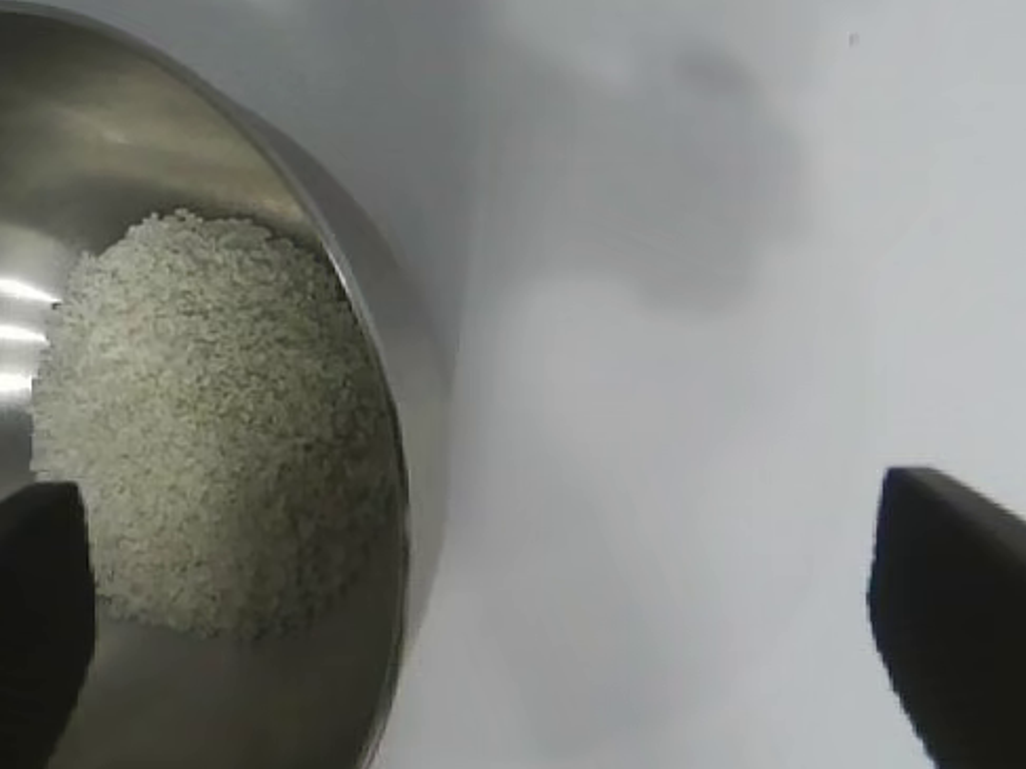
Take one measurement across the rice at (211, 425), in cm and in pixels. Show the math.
Actual span ≈ 12.6 cm
Edges: (114, 245), (315, 616)
Apparent span = √((315 - 114)² + (616 - 245)²) = 422 px
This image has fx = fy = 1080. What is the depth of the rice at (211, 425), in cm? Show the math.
Depth = focal length · actual span / apparent span = 1080 · 12.6 / 422 = 32.2 cm
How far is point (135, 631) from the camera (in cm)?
32.1
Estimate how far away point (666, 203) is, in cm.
28.3
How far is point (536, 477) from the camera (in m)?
0.29
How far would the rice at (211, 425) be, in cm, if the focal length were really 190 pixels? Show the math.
Depth = focal length · actual span / apparent span = 190 · 12.6 / 422 = 5.7 cm
